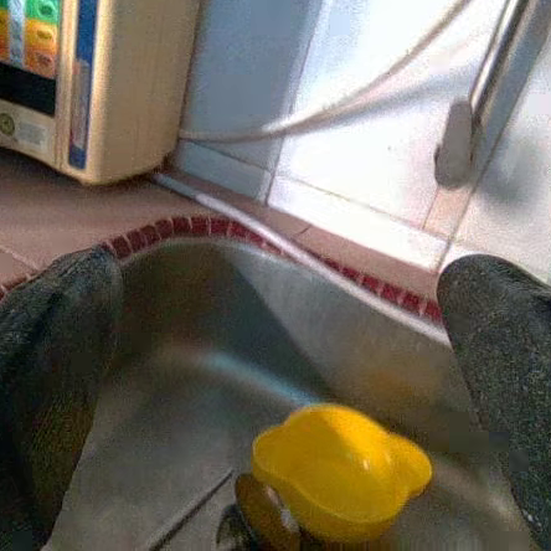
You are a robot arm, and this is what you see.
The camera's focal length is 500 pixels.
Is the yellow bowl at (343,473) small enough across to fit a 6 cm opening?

nope

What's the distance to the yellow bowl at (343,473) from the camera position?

about 39.2 cm

